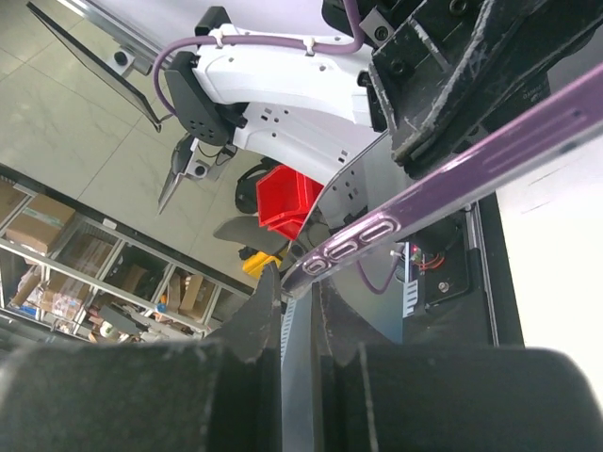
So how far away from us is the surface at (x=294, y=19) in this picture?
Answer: approximately 0.63m
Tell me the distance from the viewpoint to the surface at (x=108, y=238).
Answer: approximately 2.54m
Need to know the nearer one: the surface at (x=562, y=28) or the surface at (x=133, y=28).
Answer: the surface at (x=562, y=28)
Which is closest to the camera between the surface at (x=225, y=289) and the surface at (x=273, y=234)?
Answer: the surface at (x=273, y=234)
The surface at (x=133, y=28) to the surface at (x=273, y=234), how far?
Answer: approximately 1.57m
